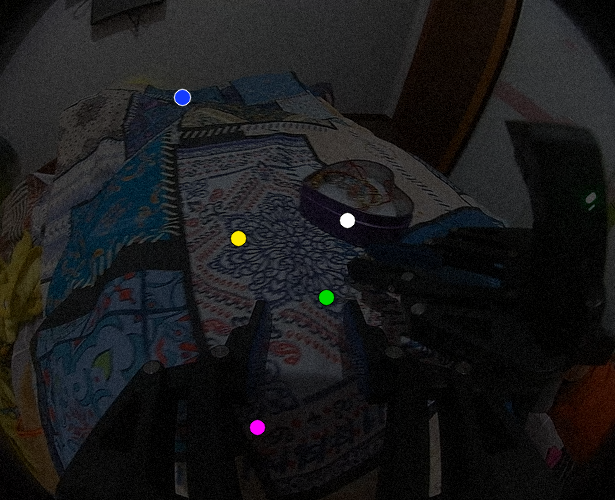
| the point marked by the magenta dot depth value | 8.3 centimeters |
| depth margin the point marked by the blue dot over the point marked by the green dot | 37.7 centimeters |
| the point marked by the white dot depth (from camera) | 18.7 centimeters |
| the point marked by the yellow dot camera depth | 18.3 centimeters |
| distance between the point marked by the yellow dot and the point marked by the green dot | 8.2 centimeters |
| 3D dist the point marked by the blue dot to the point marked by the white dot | 70.3 centimeters |
